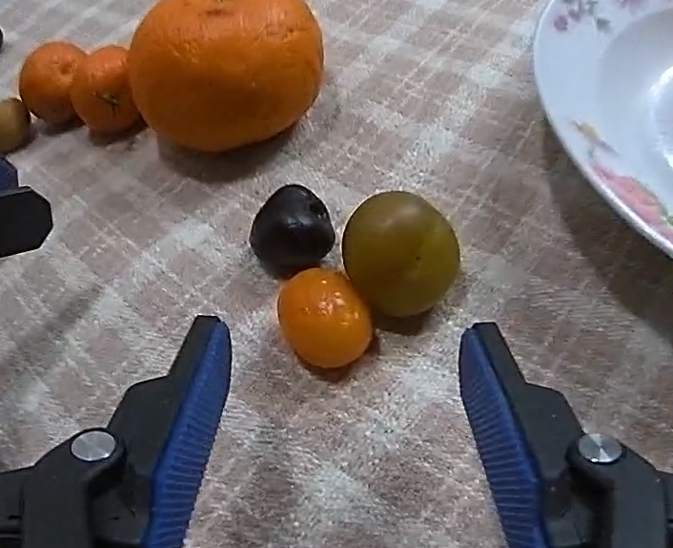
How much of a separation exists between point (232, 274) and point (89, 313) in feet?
0.168

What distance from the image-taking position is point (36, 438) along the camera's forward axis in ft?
0.528

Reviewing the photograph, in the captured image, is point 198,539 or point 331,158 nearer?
point 198,539

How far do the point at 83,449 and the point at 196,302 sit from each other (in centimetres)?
10.9

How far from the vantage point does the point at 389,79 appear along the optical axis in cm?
22.5

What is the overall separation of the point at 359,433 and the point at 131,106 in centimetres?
16.3

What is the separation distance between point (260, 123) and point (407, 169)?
5.3 cm

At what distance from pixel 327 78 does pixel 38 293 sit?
0.467 feet

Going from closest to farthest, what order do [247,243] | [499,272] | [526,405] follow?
[526,405] < [499,272] < [247,243]

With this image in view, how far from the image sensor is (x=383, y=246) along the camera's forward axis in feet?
0.498

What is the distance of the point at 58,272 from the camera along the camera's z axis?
7.77 inches

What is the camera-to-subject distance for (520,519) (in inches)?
2.98

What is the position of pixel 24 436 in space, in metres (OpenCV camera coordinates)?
(-0.097, 0.054, 0.162)

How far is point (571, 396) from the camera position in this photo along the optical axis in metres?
0.145

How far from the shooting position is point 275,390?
0.525ft

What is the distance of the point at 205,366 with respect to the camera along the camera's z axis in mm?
100

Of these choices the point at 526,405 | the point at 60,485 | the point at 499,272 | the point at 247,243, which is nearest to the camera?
the point at 60,485

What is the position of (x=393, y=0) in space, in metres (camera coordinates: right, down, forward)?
(0.027, -0.128, 0.254)

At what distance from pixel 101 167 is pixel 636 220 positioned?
19.9cm

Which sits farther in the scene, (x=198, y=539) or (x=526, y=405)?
(x=198, y=539)

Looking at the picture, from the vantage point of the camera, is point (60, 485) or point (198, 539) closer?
point (60, 485)

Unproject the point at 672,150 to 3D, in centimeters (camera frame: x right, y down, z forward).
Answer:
(11.5, -3.8, 17.3)

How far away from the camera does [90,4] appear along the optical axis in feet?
1.049
